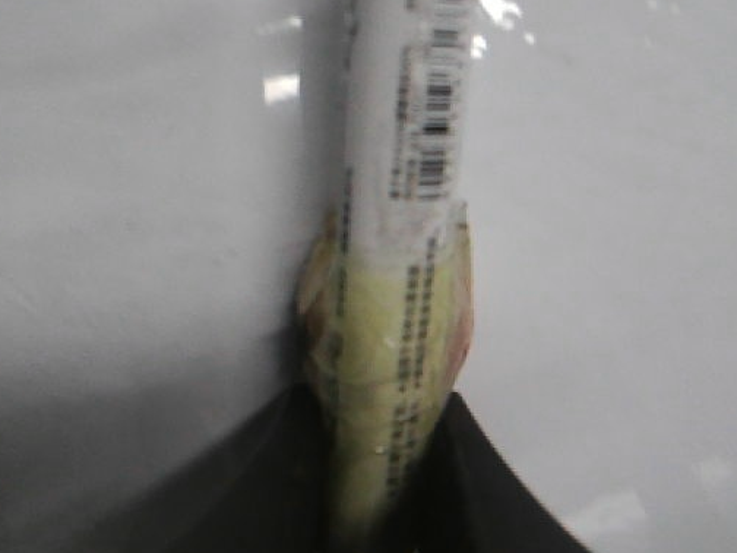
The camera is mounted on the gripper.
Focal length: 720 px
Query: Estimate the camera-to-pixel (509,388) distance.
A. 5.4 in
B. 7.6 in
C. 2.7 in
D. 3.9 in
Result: A
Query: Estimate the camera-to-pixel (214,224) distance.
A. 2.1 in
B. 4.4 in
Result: B
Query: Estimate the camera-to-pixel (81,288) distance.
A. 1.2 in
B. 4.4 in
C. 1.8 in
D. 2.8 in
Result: B
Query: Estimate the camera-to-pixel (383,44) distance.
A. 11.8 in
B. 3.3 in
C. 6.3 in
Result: B
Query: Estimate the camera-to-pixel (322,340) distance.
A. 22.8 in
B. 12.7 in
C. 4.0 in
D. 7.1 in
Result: C
